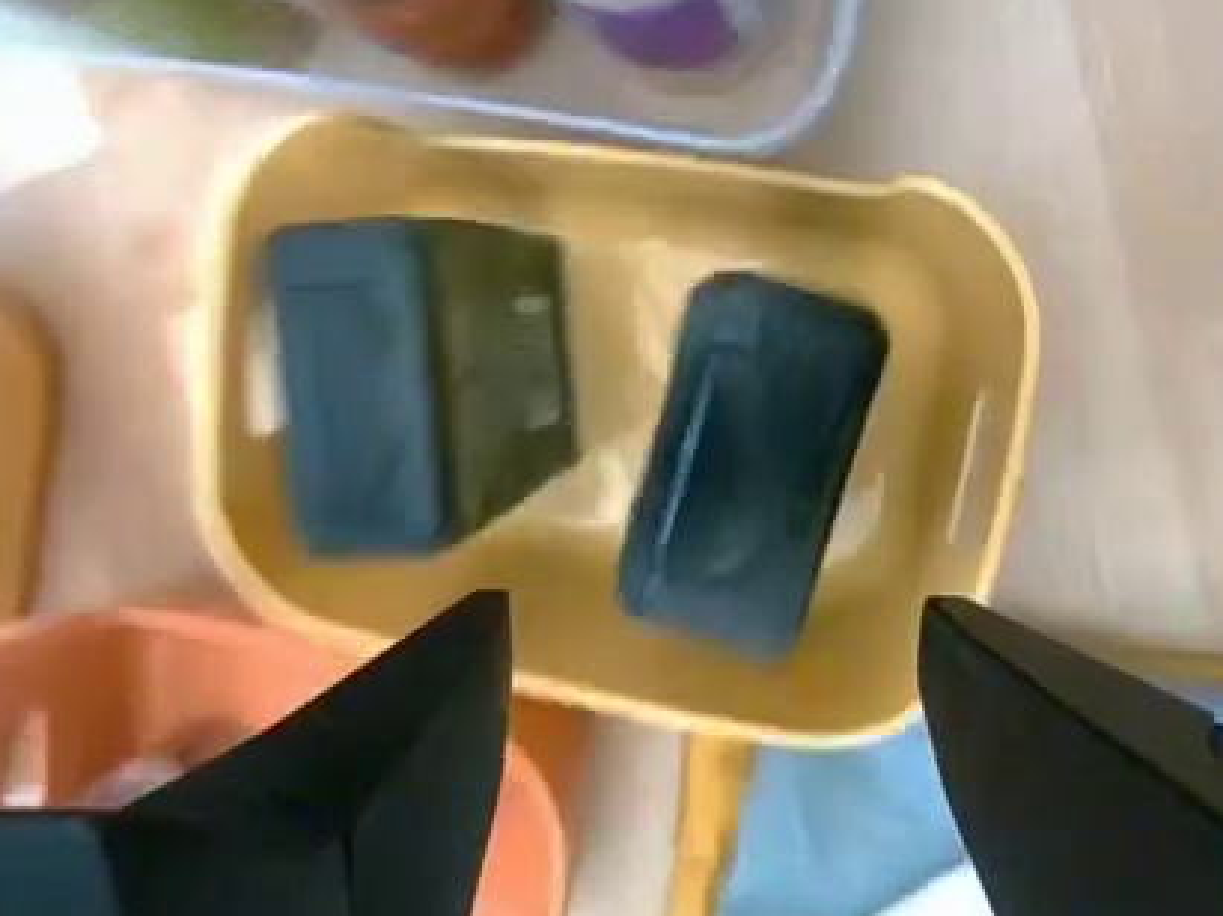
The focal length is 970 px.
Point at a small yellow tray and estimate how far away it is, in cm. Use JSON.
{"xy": [659, 221], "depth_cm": 21.4}
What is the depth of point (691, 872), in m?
0.240
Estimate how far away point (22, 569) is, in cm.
28.0
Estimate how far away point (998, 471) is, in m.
0.163
